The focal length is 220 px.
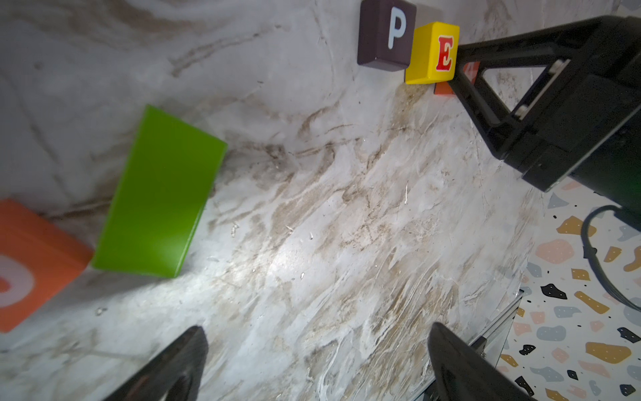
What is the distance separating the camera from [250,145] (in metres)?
0.114

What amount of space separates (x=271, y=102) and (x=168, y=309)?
0.111m

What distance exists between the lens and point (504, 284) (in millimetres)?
445

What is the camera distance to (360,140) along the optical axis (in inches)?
5.93

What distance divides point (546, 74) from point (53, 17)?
7.98 inches

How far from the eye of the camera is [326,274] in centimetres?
16.8

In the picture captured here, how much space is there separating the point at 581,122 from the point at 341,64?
0.113 m

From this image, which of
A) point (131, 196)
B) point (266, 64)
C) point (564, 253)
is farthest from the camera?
point (564, 253)

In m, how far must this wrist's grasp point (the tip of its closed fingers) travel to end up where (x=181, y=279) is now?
0.073

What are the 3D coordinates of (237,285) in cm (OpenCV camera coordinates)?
(-4.6, 4.3, 13.1)

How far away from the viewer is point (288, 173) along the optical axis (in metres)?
0.129

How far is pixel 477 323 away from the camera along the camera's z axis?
16.47 inches

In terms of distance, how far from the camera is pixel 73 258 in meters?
0.080

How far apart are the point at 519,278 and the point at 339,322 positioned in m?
0.529

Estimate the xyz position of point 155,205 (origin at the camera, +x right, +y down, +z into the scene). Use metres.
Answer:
(-0.062, -0.001, 0.086)

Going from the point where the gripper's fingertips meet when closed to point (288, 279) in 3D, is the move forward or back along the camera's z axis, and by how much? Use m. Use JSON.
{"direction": "forward", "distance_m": 0.055}

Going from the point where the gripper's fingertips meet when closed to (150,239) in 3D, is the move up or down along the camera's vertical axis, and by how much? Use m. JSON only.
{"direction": "up", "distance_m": 0.038}

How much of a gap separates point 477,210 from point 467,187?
0.168ft

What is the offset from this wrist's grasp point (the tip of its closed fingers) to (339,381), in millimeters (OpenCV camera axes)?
(21, 108, 123)

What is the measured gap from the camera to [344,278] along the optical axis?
180 mm

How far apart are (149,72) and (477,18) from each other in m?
0.235

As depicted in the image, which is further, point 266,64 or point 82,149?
point 266,64

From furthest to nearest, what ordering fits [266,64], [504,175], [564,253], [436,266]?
[564,253] > [504,175] > [436,266] > [266,64]

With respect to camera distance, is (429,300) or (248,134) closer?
(248,134)

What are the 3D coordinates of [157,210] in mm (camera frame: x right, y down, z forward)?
(-62, 1, 87)

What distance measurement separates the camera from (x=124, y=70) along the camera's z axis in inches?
3.25

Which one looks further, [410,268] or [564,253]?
[564,253]
